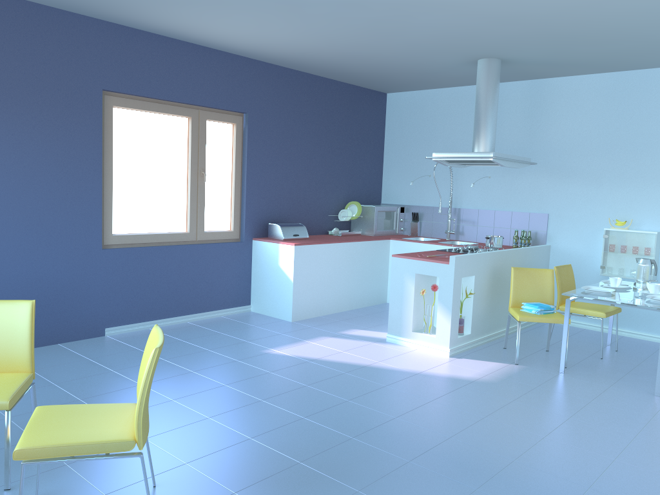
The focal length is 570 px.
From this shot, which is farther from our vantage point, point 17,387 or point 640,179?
point 640,179

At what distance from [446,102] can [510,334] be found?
2830 millimetres

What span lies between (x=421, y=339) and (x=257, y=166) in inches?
94.0

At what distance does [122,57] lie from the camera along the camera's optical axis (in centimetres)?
456

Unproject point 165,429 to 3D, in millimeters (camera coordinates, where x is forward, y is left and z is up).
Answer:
(2976, 854, -948)

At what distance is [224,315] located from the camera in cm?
559

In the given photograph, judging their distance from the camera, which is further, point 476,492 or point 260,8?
point 260,8

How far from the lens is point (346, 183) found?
6771mm

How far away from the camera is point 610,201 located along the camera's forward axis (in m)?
5.51

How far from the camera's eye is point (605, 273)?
5.42m

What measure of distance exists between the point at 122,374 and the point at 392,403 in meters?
1.78

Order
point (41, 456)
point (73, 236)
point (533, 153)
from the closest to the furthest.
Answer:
point (41, 456) < point (73, 236) < point (533, 153)

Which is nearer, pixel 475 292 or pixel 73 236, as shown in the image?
pixel 73 236

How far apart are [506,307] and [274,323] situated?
7.09 feet

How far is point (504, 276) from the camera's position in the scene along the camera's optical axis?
16.9ft

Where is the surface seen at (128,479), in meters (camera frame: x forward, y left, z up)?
(2.46, 0.87, -1.00)

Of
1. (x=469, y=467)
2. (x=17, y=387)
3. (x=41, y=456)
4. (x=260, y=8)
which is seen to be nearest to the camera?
(x=41, y=456)

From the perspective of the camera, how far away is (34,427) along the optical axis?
2.07 metres

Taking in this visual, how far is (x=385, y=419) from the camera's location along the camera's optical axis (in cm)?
323

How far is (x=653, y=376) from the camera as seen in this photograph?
13.9ft

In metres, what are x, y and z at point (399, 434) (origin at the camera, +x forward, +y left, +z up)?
(3.04, -0.37, -0.99)

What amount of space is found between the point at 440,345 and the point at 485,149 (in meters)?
1.85

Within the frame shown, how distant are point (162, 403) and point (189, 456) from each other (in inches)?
27.3
